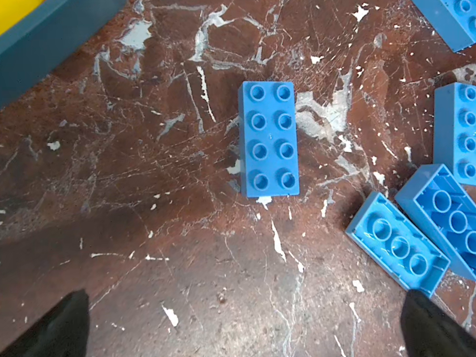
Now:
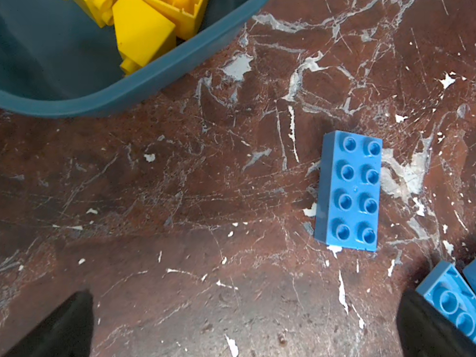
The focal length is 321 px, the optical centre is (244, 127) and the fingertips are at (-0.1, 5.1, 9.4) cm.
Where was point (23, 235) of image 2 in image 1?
out of view
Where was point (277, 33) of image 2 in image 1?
out of view
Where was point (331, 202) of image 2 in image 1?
[247, 155]
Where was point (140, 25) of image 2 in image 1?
[2, 3]
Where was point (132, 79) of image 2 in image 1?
out of view
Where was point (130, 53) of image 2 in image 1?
out of view
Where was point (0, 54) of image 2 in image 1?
out of view
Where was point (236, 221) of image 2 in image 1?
[158, 193]
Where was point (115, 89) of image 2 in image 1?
out of view
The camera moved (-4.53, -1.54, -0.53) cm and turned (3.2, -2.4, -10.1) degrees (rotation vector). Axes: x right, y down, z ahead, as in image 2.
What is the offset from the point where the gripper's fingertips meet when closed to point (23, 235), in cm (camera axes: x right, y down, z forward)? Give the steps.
Same point in image 1: out of view, so can't triangulate
Depth ≈ 17.6 cm
Right of the camera ≈ -12.1 cm
Down from the camera ≈ 5.5 cm
Offset = (right, down, depth) - fingertips = (-12.1, 5.5, 17.6) - (-0.1, 5.1, 9.4) = (-12.0, 0.4, 8.2) cm
Is that point where the fingertips would close? no
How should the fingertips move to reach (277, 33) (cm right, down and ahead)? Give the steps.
Same point in image 1: out of view, so can't triangulate
Depth ≈ 22.1 cm
Right of the camera ≈ 2.3 cm
Down from the camera ≈ -6.1 cm
Offset = (right, down, depth) - fingertips = (2.3, -6.1, 22.1) - (-0.1, 5.1, 9.4) = (2.4, -11.2, 12.7) cm
Is that point where the fingertips would close? no
